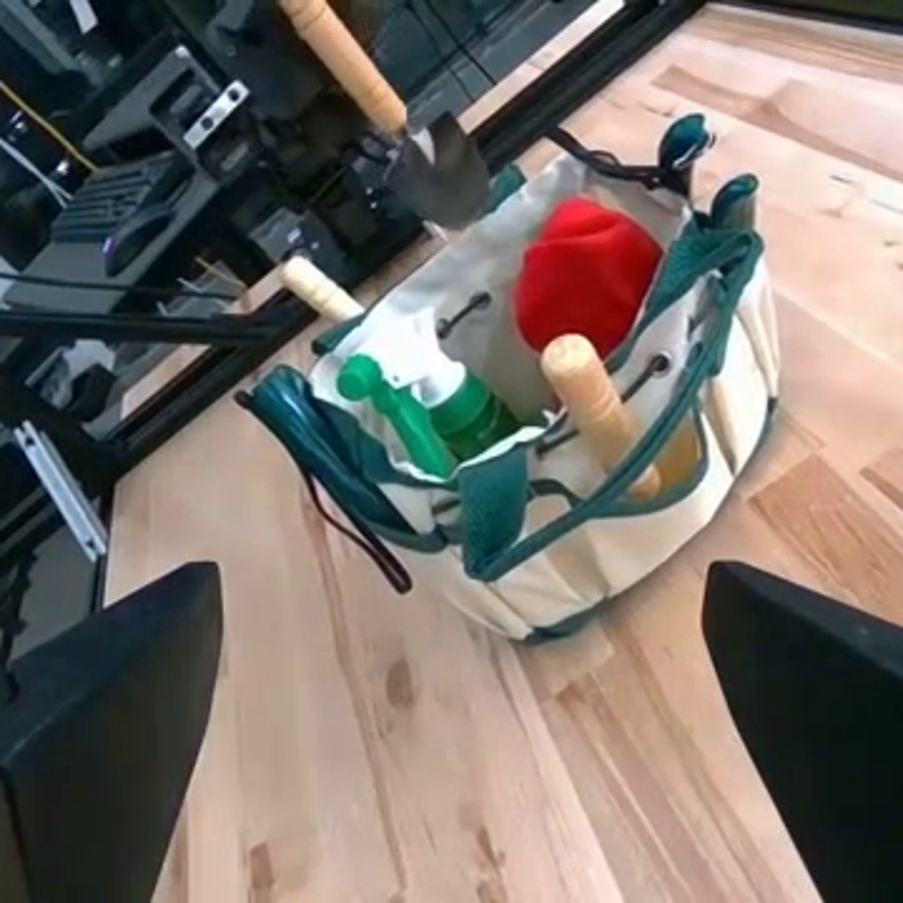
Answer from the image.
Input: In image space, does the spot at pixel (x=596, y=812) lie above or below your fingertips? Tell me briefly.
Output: The spot at pixel (x=596, y=812) appears below the fingertips in the image.
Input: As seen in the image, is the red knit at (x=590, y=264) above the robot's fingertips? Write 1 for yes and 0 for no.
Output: 1.
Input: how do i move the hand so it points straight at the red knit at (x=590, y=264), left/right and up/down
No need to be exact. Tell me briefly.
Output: The move is 58 millimetres right and 15 millimetres up.
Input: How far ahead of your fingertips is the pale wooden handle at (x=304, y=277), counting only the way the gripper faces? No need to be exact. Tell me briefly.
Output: About 315 millimetres, forward only.
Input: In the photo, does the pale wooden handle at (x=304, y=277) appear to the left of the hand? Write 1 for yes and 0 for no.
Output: 1
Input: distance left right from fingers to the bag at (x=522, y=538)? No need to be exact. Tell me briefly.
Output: About 33 millimetres right, I think.
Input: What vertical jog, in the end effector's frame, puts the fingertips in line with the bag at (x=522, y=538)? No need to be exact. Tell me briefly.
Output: Move 80 millimetres down.
